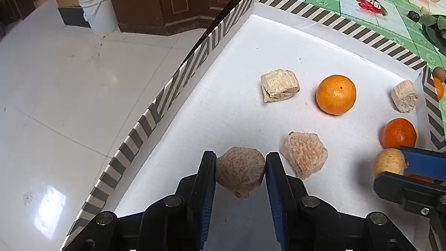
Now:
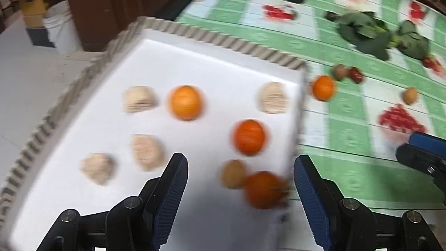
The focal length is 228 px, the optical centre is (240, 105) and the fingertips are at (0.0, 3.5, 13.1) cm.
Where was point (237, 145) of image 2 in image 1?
[393, 145]
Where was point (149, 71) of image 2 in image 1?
[269, 52]
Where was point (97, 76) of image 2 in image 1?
[212, 52]
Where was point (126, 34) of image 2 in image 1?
[243, 5]
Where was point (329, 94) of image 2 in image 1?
[440, 96]
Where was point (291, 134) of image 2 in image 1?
[428, 134]
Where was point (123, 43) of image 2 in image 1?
[240, 15]
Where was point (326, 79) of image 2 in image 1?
[438, 82]
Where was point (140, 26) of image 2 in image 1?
out of view
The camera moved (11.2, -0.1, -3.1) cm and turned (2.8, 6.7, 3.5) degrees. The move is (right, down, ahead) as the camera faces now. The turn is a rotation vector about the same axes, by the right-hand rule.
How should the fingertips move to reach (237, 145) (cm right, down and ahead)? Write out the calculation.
Same point in image 1: (393, 145)
Lens distortion: too large to triangulate
Depth ≈ 19.9 cm
Right of the camera = (x - centre x) * depth / focal length = (237 - 240) * 19.9 / 228 = -0.3 cm
Down from the camera = (y - centre y) * depth / focal length = (145 - 105) * 19.9 / 228 = 3.5 cm
Offset = (right, down, depth) - fingertips = (-0.3, 3.5, 19.9) - (0.0, 3.5, 13.1) = (-0.3, 0.0, 6.8) cm
Would closing now pinch that exact spot? no
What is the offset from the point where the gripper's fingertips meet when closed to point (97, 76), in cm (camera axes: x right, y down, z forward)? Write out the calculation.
Same point in image 1: (212, 52)
Lens distortion: too large to triangulate
Depth ≈ 22.0 cm
Right of the camera ≈ -16.1 cm
Down from the camera ≈ -3.3 cm
Offset = (right, down, depth) - fingertips = (-16.1, -3.3, 22.0) - (0.0, 3.5, 13.1) = (-16.1, -6.8, 8.9) cm
Would closing now pinch that exact spot? no
